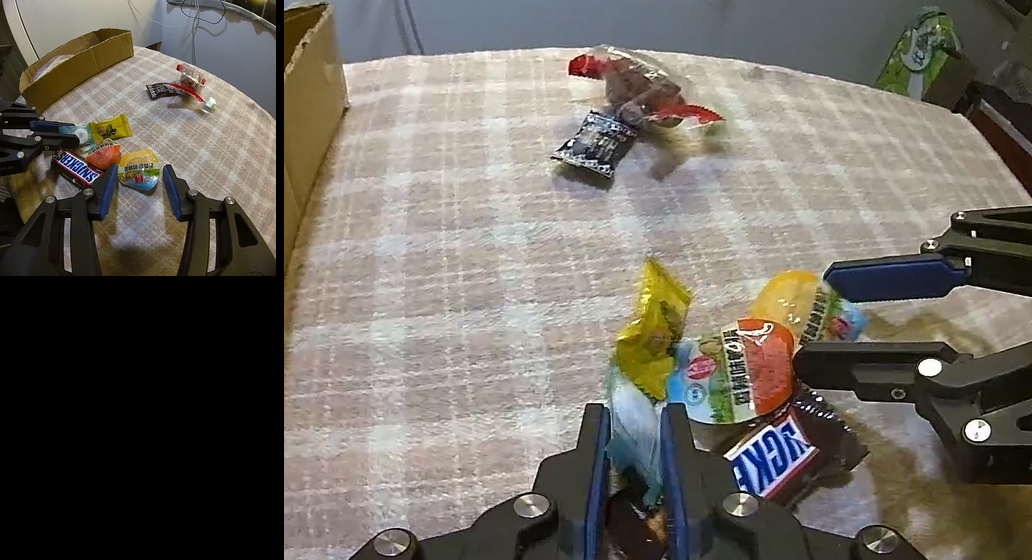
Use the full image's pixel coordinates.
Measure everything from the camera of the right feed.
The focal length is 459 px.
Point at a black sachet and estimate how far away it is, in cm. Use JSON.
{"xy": [591, 148], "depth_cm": 20.2}
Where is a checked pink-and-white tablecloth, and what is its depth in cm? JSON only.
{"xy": [436, 221], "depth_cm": 17.2}
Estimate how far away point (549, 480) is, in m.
0.089
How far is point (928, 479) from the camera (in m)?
0.147
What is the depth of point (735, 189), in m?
0.222
